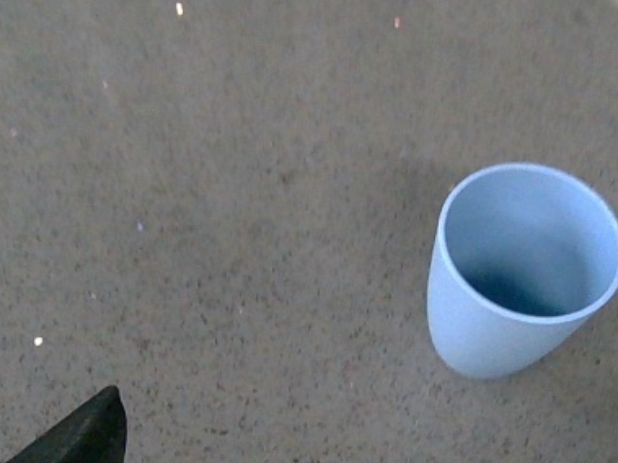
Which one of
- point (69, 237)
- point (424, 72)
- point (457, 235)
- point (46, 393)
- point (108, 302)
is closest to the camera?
point (457, 235)

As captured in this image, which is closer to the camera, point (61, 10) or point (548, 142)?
point (548, 142)

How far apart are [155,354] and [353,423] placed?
0.11 meters

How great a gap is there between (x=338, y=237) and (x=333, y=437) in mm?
124

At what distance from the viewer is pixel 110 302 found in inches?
14.68

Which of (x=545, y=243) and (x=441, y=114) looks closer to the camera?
(x=545, y=243)

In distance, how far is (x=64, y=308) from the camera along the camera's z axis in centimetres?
37.1

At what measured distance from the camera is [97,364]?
0.35 metres

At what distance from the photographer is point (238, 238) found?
396 millimetres

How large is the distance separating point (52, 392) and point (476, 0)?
422 millimetres

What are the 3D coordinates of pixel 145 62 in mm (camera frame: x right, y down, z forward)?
(-119, -122, 487)

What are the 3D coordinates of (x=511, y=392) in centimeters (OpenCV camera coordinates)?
(10.7, 8.5, 33.7)

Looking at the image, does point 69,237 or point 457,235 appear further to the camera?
point 69,237

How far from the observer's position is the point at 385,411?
0.33m

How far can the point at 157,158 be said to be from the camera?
43.3cm

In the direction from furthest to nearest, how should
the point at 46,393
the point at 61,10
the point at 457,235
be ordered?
the point at 61,10
the point at 46,393
the point at 457,235

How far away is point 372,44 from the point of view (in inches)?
19.51

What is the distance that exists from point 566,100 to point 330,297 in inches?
9.16

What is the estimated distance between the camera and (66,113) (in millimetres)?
459

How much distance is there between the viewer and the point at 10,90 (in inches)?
18.64

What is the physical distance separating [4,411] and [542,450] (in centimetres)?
27.8

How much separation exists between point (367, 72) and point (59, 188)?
22.7 cm

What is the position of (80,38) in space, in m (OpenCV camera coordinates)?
(-0.171, -0.145, 0.504)
